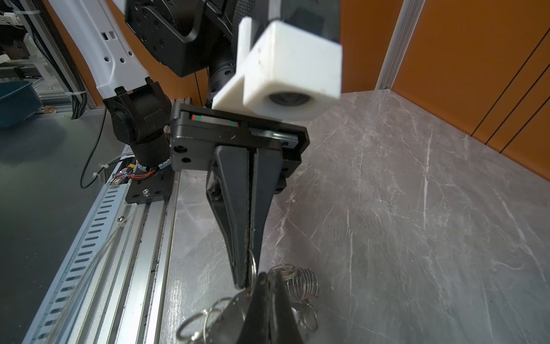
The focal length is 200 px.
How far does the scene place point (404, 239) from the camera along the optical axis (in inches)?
12.04

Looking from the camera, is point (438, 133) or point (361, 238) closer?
point (361, 238)

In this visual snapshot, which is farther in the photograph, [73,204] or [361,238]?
[73,204]

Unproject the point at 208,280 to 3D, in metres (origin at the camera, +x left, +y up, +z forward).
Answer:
(0.084, -0.128, 0.254)

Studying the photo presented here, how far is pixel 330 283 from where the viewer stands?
10.16 inches

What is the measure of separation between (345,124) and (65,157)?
25.93 inches

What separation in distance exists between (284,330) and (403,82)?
0.866m

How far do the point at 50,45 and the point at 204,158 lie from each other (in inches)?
25.77

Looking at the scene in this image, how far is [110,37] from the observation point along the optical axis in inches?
10.20

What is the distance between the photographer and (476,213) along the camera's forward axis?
13.64 inches

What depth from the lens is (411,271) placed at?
0.896 ft

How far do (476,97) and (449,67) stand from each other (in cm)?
10.8

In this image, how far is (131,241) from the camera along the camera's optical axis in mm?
289

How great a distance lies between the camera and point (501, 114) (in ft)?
1.618

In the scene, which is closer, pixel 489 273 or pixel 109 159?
pixel 489 273

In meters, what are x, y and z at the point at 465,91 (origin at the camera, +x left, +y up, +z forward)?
(-0.515, 0.204, 0.553)

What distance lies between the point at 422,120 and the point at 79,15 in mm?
748

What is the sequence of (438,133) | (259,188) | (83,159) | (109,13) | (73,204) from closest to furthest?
(259,188), (109,13), (73,204), (83,159), (438,133)

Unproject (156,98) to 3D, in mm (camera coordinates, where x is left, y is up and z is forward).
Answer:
(193, 111, 316)

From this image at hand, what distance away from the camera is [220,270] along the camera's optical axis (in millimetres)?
264

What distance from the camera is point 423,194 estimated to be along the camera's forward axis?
1.223 feet

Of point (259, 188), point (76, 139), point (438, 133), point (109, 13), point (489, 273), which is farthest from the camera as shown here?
point (438, 133)

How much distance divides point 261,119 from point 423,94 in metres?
0.739
